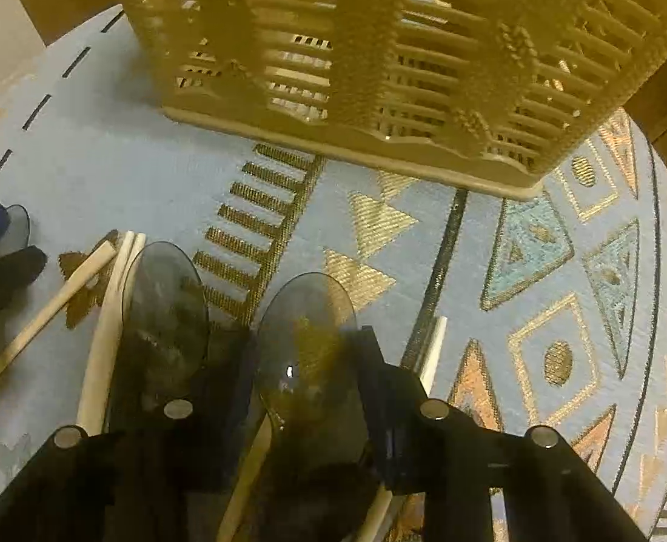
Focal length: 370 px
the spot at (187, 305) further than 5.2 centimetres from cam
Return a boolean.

True

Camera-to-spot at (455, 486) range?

Around 5.9 centimetres.

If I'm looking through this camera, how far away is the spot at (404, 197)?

Around 14.6 centimetres.

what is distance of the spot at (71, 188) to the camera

Around 13.6 centimetres.

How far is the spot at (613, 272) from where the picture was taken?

Around 14.5 centimetres.

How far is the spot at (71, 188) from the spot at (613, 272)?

Around 25.9 centimetres.

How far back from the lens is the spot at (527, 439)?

Around 7.0 centimetres.

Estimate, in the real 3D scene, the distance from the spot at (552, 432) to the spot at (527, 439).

Around 0.7 centimetres.

